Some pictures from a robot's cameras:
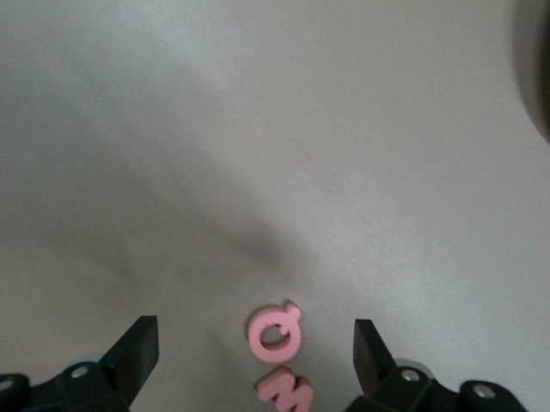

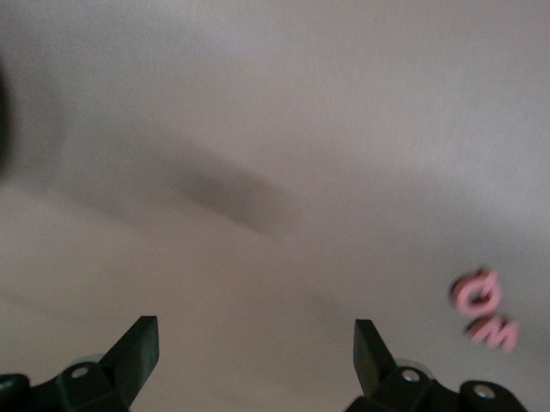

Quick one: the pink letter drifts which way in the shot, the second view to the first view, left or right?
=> left
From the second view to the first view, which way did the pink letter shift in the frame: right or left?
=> left
